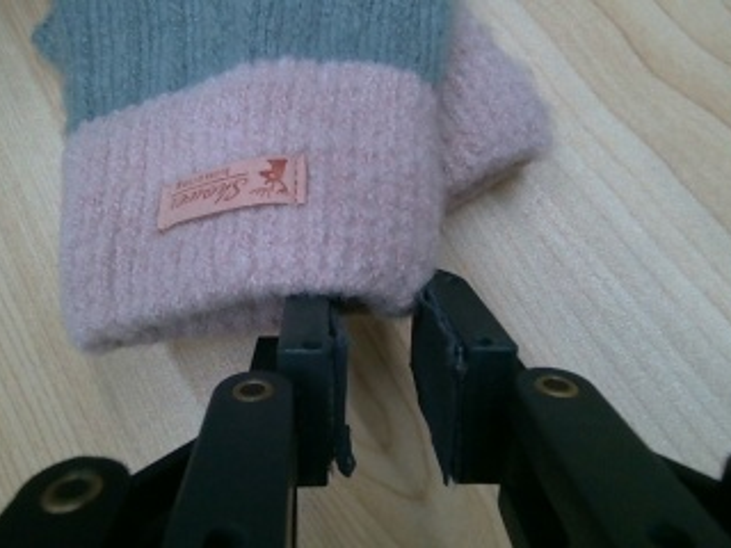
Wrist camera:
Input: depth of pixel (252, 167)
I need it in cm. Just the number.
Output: 8.1
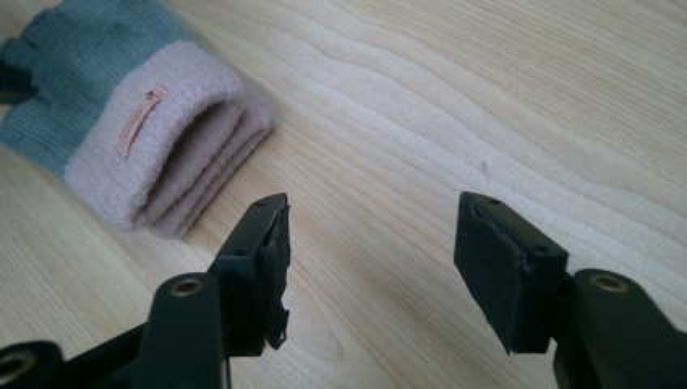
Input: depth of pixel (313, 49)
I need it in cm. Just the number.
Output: 18.7
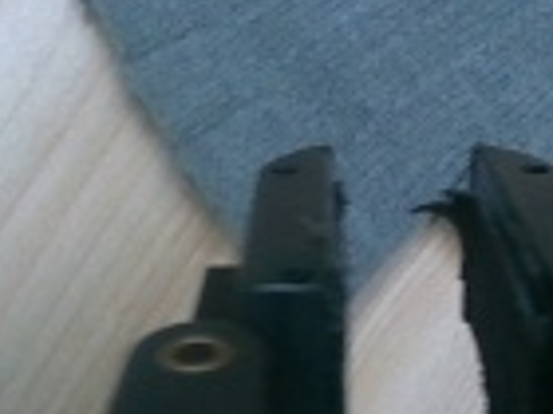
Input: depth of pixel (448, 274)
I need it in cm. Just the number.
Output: 19.0
